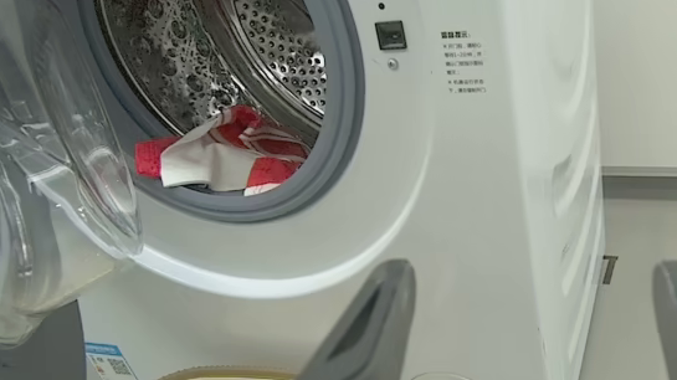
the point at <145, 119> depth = 67.2 cm
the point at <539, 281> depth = 48.2 cm
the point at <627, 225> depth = 97.2 cm
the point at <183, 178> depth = 63.5 cm
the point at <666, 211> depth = 97.7 cm
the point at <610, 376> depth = 66.7 cm
